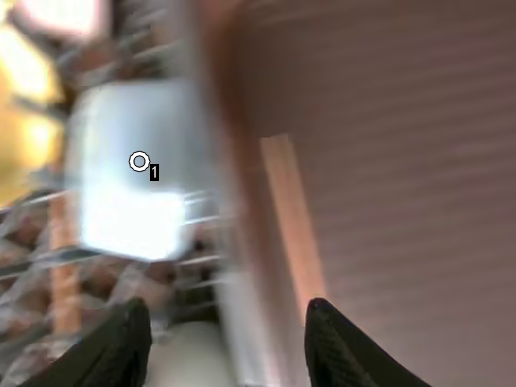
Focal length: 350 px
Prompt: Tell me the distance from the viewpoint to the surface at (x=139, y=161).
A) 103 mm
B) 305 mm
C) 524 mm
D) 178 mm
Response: D

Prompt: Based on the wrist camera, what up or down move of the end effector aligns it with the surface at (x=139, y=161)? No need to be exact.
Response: Up by 9 mm

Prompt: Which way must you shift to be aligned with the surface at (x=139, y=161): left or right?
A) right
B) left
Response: B

